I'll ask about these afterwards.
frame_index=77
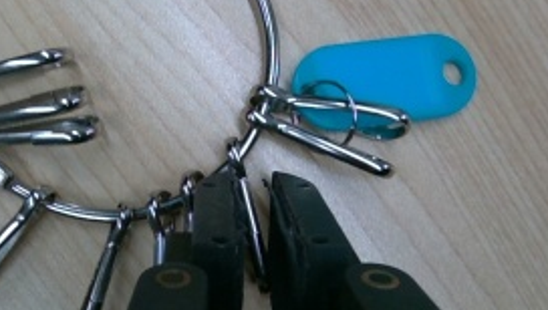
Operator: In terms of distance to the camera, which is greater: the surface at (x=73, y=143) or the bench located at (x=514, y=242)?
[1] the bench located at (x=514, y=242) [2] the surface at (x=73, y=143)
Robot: 1
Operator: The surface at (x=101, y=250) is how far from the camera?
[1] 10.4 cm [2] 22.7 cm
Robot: 1
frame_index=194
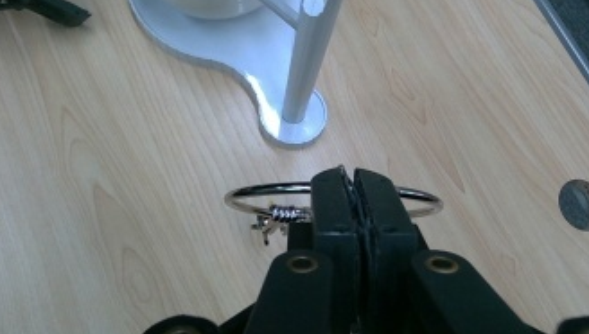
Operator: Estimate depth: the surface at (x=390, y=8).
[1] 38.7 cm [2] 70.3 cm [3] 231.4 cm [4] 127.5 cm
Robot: 1
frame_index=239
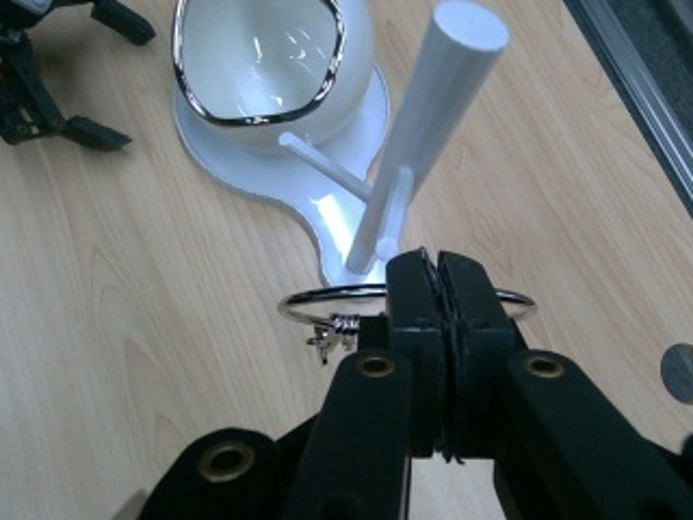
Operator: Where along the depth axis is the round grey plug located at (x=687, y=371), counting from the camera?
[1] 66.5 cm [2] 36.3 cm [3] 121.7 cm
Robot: 2
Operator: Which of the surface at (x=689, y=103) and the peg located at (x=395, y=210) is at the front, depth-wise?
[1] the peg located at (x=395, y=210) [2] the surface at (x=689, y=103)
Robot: 1
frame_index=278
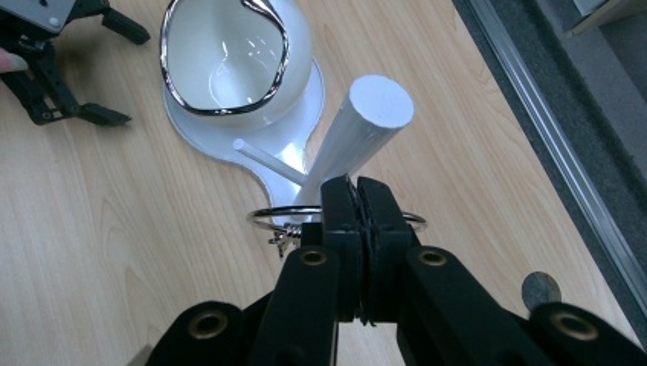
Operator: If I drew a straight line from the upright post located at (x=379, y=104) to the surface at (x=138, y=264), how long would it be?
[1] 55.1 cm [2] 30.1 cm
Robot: 2
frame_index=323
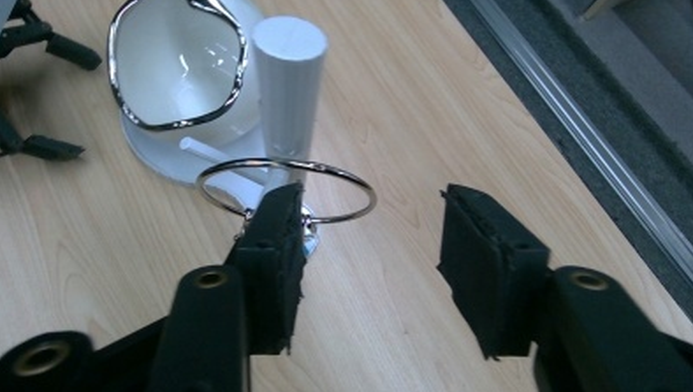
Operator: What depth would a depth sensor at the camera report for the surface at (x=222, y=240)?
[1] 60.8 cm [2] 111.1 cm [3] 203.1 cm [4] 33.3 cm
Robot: 4
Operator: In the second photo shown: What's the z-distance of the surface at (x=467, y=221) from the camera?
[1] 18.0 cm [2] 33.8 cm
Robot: 2
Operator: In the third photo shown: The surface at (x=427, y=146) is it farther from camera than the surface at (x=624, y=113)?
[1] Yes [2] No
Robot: 2
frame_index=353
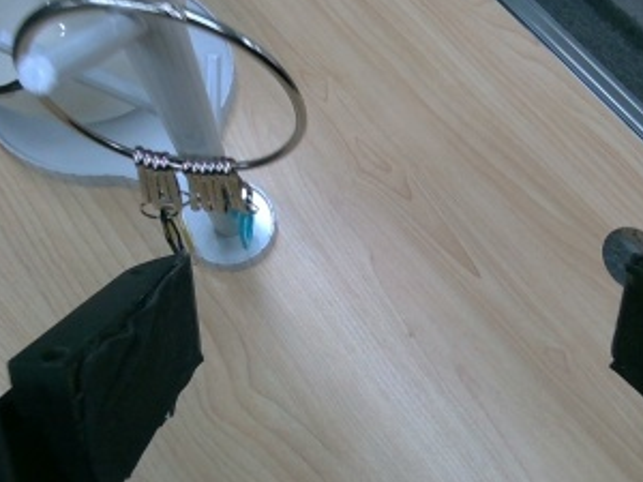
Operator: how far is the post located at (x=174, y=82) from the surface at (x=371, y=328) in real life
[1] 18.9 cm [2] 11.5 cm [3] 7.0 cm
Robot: 1
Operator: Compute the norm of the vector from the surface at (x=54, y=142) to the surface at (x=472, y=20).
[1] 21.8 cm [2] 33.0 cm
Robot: 2
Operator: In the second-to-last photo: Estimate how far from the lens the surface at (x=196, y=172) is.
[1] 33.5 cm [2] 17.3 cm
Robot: 1
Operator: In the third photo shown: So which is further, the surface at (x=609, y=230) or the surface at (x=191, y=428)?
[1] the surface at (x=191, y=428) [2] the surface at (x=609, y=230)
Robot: 2
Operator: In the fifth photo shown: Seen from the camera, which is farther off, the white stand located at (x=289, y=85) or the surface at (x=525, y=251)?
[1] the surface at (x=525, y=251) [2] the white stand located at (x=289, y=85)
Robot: 2
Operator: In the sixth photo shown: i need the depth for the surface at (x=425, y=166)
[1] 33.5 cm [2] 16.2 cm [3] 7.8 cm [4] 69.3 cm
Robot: 1
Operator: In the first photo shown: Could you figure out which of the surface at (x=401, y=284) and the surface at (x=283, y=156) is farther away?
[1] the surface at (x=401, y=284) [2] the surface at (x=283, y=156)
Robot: 2
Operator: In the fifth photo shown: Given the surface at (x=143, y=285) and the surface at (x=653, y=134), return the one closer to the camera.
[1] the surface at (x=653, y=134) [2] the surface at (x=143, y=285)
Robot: 2
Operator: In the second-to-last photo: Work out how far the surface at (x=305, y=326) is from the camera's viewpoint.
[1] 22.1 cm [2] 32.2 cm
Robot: 2
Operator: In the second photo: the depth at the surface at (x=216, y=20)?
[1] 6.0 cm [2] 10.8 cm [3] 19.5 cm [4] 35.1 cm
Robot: 4
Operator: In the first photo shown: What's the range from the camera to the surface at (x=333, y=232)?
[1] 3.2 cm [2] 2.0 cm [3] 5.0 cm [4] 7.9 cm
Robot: 4
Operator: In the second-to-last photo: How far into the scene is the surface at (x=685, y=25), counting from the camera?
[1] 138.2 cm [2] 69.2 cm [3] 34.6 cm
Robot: 1
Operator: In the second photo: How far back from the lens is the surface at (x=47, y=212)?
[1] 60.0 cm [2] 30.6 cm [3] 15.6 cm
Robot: 2
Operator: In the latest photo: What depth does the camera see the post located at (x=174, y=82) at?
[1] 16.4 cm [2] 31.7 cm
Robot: 1
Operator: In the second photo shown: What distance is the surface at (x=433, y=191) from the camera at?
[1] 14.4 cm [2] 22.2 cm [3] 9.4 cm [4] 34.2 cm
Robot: 4
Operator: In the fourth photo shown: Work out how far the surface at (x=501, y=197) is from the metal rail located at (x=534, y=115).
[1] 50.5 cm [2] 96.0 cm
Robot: 2
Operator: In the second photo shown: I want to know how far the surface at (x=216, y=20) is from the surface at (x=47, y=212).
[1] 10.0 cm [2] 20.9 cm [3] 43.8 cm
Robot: 2
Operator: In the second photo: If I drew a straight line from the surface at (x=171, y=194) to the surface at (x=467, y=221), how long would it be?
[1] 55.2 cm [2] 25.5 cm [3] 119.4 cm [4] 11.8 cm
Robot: 2
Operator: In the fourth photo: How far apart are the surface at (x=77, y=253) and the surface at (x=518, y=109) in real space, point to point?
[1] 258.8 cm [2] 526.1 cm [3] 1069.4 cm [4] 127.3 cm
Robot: 4
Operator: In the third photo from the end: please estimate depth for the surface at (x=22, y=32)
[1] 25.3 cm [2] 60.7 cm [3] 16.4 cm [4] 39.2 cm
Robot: 1
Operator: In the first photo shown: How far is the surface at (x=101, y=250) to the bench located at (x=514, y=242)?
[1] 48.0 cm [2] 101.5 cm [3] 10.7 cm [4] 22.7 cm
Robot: 3
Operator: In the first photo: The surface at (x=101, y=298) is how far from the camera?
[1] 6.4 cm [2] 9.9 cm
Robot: 2
